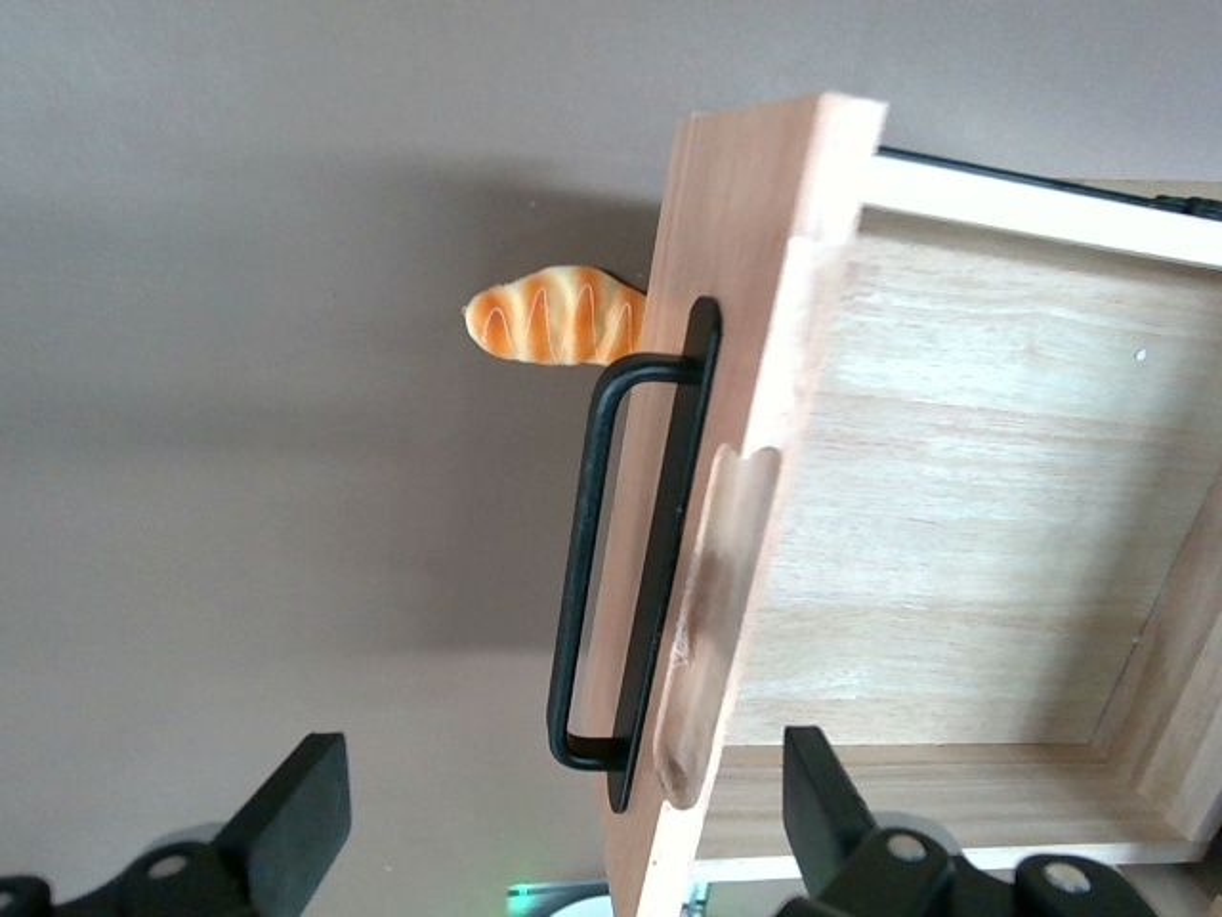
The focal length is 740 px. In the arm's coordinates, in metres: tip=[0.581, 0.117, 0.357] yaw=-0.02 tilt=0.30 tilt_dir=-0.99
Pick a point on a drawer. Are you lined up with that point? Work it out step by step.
Drawer: pixel (955, 516)
Where the gripper would land: (503, 347)
Error right in the picture ≈ 0.200 m
Error up in the picture ≈ -0.047 m
Picture right, in the arm's axes = (cos(yaw), sin(yaw)) = (cos(-0.02), sin(-0.02)) = (1.000, -0.020)
Picture up, in the arm's axes = (-sin(yaw), cos(yaw)) = (0.020, 1.000)
Move = error right × picture right + error up × picture up = 0.200 × (1.000, -0.020) + (-0.047) × (0.020, 1.000) = (0.199, -0.051) m
New position = tip + move = (0.581, 0.117) + (0.199, -0.051) = (0.780, 0.066) m
Distance to move = √(0.199² + (-0.051)²) = 0.205 m
Lined up (within 0.02 m)? 0.205 ≥ 0.02, so no
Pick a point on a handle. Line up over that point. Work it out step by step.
Handle: pixel (581, 551)
Where the gripper would land: (503, 347)
Error right in the picture ≈ 0.016 m
Error up in the picture ≈ -0.015 m
Picture right, in the arm's axes = (cos(yaw), sin(yaw)) = (cos(-0.02), sin(-0.02)) = (1.000, -0.020)
Picture up, in the arm's axes = (-sin(yaw), cos(yaw)) = (0.020, 1.000)
Move = error right × picture right + error up × picture up = 0.016 × (1.000, -0.020) + (-0.015) × (0.020, 1.000) = (0.016, -0.015) m
New position = tip + move = (0.581, 0.117) + (0.016, -0.015) = (0.597, 0.102) m
Distance to move = √(0.016² + (-0.015)²) = 0.022 m
Lined up before the move (within 0.02 m)? 0.022 ≥ 0.02, so no
